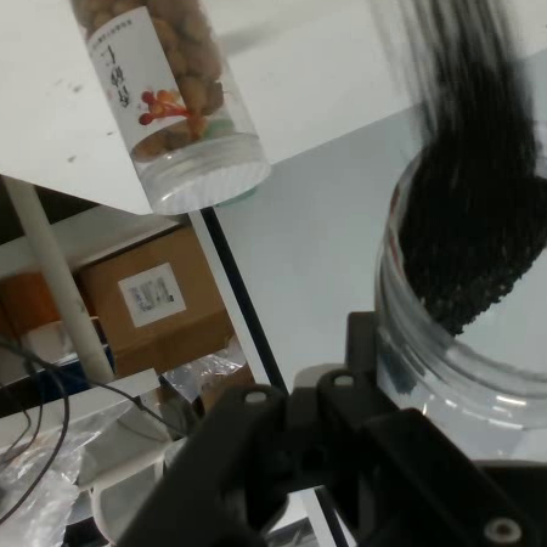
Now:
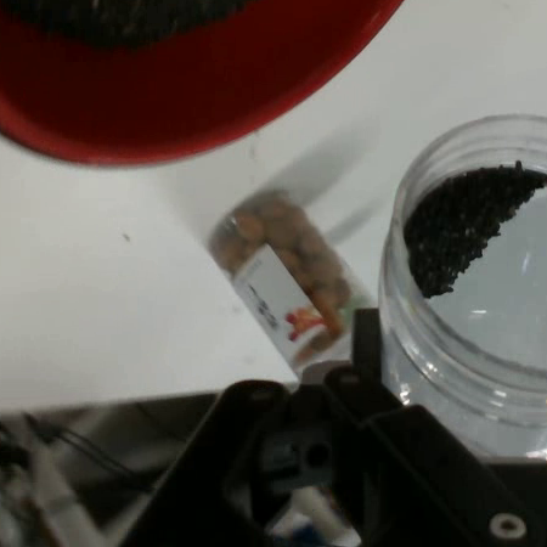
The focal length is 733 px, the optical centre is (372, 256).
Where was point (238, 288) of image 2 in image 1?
[93, 48]
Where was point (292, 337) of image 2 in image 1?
[143, 120]
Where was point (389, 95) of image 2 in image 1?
out of view
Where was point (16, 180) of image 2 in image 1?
out of view
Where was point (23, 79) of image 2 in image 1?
out of view
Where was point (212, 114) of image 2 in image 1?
out of view
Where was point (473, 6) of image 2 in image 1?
out of view
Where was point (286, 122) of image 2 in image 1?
out of view
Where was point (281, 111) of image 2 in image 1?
out of view
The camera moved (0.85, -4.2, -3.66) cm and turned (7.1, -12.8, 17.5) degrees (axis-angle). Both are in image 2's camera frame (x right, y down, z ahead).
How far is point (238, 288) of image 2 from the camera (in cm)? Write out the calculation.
Match in image 1: (93, 48)
Lens distortion: small
Corrected for the turn = (93, 48) rotated by (-7.1, 12.8, -17.5) degrees = (238, 213)
Shift in y = 213 - 288 = -75 px
Pixels from centre = 213 - 256 = -43 px
Depth = (focal length * move down - pixels from centre * move ahead) / shift = (733 * (-4.2) - (-43) * (-3.66)) / (-75) = (-3078.6 - 157.38) / (-75) = -3235.98 / (-75) = 43.1 cm
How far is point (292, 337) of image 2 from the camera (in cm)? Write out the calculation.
Match in image 1: (143, 120)
Lens distortion: small
Corrected for the turn = (143, 120) rotated by (-7.1, 12.8, -17.5) degrees = (298, 262)
Shift in y = 262 - 337 = -75 px
Pixels from centre = 262 - 256 = 6 px
Depth = (focal length * move down - pixels from centre * move ahead) / shift = (733 * (-4.2) - 6 * (-3.66)) / (-75) = (-3078.6 - (-21.96)) / (-75) = -3056.64 / (-75) = 40.8 cm
